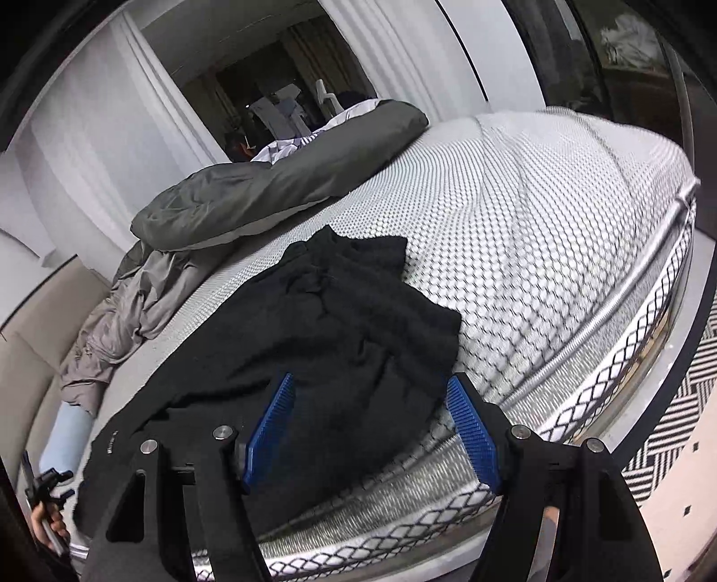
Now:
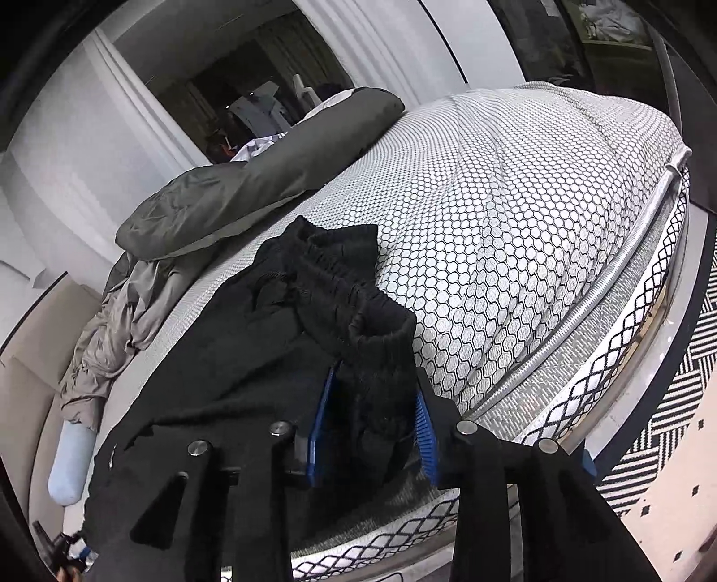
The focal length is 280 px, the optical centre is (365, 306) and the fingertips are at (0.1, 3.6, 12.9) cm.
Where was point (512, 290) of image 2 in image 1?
[534, 305]
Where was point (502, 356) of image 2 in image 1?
[522, 362]
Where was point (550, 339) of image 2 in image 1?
[562, 350]
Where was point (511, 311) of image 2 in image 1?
[532, 323]
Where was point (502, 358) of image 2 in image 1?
[522, 364]
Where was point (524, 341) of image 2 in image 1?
[541, 351]
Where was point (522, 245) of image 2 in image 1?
[542, 266]
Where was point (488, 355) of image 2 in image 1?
[510, 361]
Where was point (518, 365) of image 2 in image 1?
[533, 372]
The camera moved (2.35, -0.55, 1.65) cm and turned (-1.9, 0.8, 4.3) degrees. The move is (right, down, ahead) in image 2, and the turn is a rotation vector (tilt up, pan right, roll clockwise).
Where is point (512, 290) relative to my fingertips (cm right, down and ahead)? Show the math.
Same point in image 1: (534, 305)
Lens distortion: too large to triangulate
Depth by eye ≈ 15.6 cm
Right of the camera ≈ 9.1 cm
Down from the camera ≈ -1.0 cm
From the fingertips = (right, down, depth) − fingertips = (9.1, -1.0, 15.6) − (0.1, 3.6, 12.9) = (9.0, -4.6, 2.7) cm
Is that point where the fingertips would close? no
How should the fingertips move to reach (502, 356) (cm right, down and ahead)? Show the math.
Same point in image 1: (522, 362)
Lens distortion: too large to triangulate
Depth by eye ≈ 15.0 cm
Right of the camera ≈ 8.1 cm
Down from the camera ≈ 3.0 cm
From the fingertips = (right, down, depth) − fingertips = (8.1, 3.0, 15.0) − (0.1, 3.6, 12.9) = (8.0, -0.6, 2.1) cm
Is that point where the fingertips would close? no
